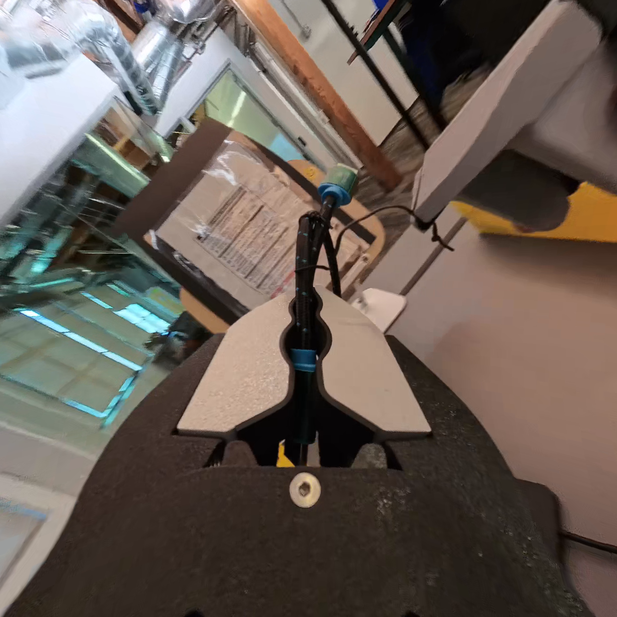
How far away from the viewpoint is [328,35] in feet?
13.506

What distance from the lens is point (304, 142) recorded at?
3802mm

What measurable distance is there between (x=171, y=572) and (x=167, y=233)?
48.6 cm

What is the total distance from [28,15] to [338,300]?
326.5 cm

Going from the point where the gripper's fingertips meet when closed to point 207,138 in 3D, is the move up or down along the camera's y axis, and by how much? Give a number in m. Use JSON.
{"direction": "up", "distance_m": 0.316}

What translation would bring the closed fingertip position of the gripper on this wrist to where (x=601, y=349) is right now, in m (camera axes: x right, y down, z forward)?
(0.294, 0.050, 0.115)

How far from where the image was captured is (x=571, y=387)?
25.8 centimetres

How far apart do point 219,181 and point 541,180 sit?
0.450 meters

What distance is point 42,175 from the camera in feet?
6.766

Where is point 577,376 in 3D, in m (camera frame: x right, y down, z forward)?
(0.270, 0.068, 0.260)

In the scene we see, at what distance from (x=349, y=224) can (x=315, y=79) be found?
2.864m

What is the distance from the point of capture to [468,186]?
107mm

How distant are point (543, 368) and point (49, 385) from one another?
4.883m

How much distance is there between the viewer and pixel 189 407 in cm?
6.8

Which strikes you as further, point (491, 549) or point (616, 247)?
point (616, 247)

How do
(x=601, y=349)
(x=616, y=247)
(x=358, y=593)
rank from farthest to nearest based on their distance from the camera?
(x=616, y=247), (x=601, y=349), (x=358, y=593)

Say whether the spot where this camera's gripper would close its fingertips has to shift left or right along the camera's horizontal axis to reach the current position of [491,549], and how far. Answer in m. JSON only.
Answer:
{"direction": "right", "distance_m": 0.031}

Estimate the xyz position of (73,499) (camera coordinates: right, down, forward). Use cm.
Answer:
(-223.2, 181.1, 245.8)

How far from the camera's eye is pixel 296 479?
51 mm

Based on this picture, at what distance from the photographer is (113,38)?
6.451 feet

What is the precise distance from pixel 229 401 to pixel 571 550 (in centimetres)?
30.5

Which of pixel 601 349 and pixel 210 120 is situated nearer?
pixel 601 349

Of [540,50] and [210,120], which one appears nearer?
[540,50]

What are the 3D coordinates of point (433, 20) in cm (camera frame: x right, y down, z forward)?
(102.8, -236.3, 212.1)

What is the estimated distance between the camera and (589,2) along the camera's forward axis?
0.205 feet

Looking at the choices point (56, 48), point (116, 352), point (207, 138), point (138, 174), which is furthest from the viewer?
point (116, 352)

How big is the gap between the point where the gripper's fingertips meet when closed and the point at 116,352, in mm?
6129
